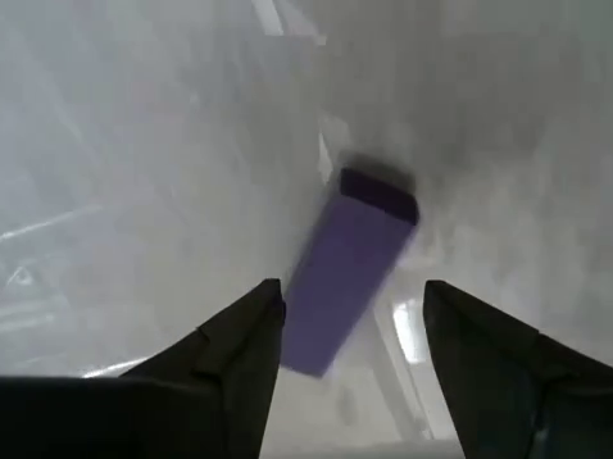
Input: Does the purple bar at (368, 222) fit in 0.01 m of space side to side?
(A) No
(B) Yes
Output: A
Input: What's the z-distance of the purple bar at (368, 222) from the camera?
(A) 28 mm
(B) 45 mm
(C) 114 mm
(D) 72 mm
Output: C
